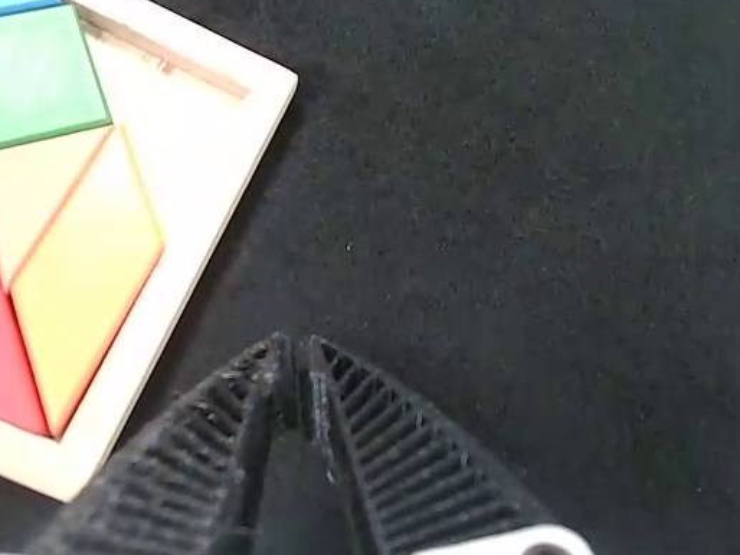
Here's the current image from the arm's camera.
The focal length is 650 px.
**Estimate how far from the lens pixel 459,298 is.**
181 mm from the camera.

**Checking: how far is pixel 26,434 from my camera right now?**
142 mm.

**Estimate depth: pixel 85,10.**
About 173 mm from the camera.

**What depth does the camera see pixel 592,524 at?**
Looks like 172 mm.

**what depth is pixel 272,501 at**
Approximately 156 mm.

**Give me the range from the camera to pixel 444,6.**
Estimated at 208 mm.

